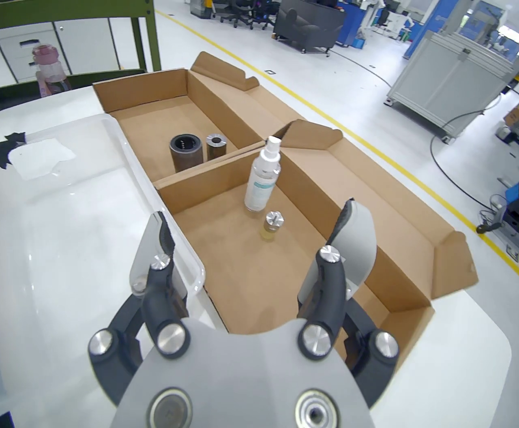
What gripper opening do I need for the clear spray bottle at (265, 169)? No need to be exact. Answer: 4 centimetres
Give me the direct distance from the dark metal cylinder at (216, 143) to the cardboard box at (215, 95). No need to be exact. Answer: Best guess: 14 centimetres.
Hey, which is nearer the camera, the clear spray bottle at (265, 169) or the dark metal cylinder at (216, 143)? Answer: The clear spray bottle is in front.
